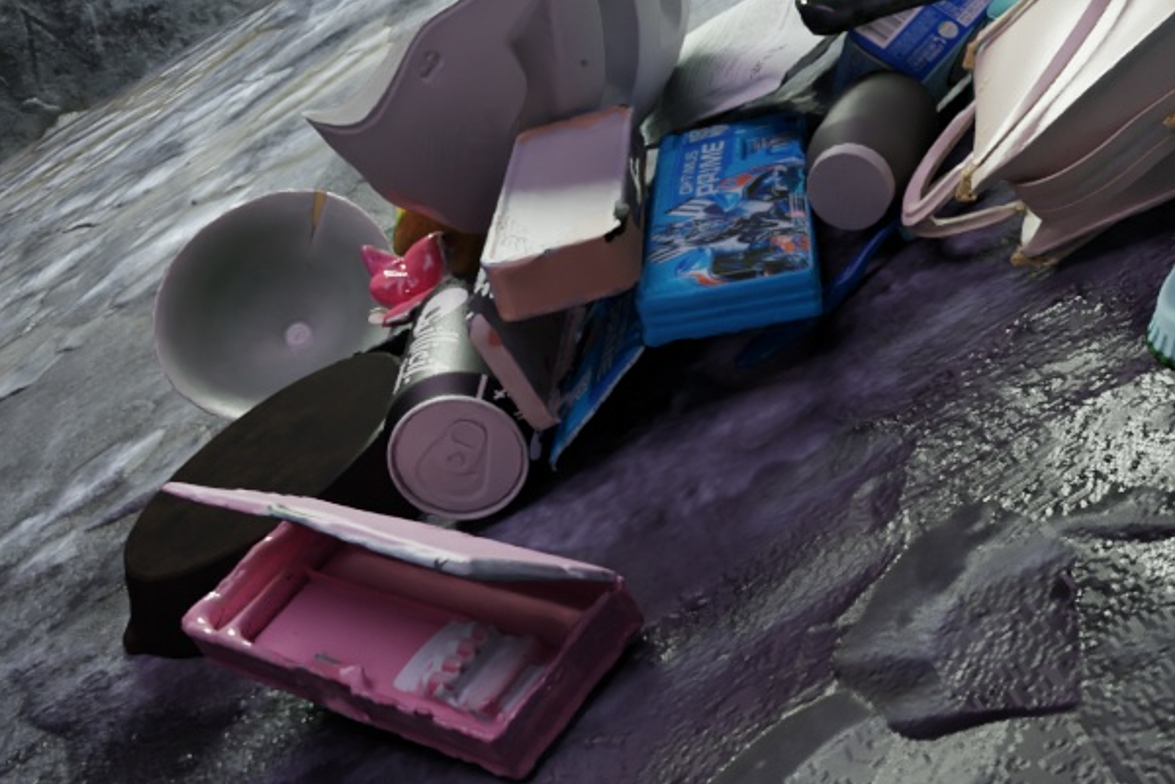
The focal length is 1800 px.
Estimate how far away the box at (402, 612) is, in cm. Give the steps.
Opposite edges: (163, 494), (638, 613)
Actual size ~ 21.2 cm
Apparent size = sqrt((638 - 163)**2 + (613 - 494)**2) = 490 px
Depth = focal length * actual size / apparent size = 1800 * 21.2 / 490 = 77.9 cm
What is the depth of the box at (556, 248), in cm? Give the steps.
Opposite edges: (631, 107), (535, 430)
Actual size ~ 17.8 cm
Apparent size = sqrt((631 - 535)**2 + (430 - 107)**2) = 337 px
Depth = focal length * actual size / apparent size = 1800 * 17.8 / 337 = 95.1 cm
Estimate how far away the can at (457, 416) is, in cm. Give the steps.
Opposite edges: (419, 307), (507, 508)
Actual size ~ 11.6 cm
Apparent size = sqrt((507 - 419)**2 + (508 - 307)**2) = 219 px
Depth = focal length * actual size / apparent size = 1800 * 11.6 / 219 = 95.3 cm
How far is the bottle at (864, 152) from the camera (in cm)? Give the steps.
Opposite edges: (905, 75), (828, 225)
Actual size ~ 8.9 cm
Apparent size = sqrt((905 - 828)**2 + (225 - 75)**2) = 169 px
Depth = focal length * actual size / apparent size = 1800 * 8.9 / 169 = 94.8 cm
